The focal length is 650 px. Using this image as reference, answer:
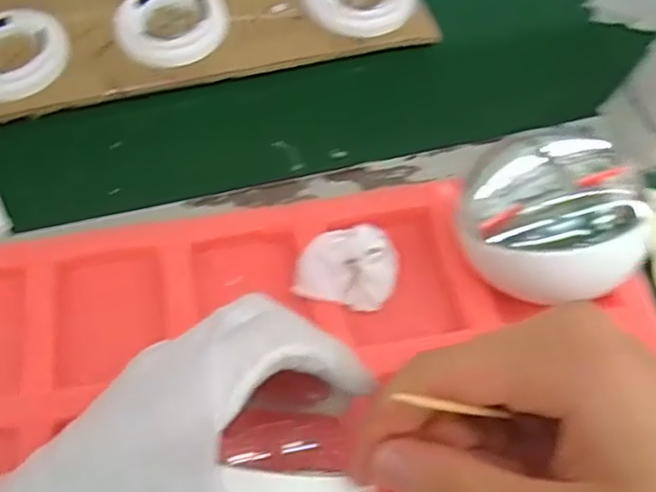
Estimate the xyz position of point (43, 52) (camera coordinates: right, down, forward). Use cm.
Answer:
(-18.5, -12.6, 39.2)

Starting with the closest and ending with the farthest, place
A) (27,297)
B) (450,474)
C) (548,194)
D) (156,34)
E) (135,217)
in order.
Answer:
(450,474), (548,194), (27,297), (135,217), (156,34)

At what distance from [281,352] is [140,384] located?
0.052 m

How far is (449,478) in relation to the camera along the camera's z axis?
0.704ft

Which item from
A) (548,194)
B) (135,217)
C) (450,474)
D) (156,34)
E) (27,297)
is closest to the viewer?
(450,474)

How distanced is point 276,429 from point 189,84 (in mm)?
238

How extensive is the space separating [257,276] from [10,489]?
0.150 m

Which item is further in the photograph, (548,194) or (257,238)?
(257,238)

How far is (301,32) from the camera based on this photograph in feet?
1.382

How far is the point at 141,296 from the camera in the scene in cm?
31.0

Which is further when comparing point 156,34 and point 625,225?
point 156,34

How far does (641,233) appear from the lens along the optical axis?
306mm

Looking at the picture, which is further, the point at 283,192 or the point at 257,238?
the point at 283,192

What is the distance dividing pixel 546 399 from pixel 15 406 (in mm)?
217

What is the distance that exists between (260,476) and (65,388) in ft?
0.382

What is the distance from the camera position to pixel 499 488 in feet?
0.688

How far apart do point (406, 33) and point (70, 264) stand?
0.260 metres

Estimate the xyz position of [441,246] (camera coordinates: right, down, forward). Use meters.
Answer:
(0.053, -0.001, 0.344)

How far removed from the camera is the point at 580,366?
0.660 feet

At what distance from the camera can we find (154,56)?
1.308 feet

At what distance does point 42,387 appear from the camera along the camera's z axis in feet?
0.942

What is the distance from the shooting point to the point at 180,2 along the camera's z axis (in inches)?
16.08

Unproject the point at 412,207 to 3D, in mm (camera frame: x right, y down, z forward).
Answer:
(40, -21, 350)
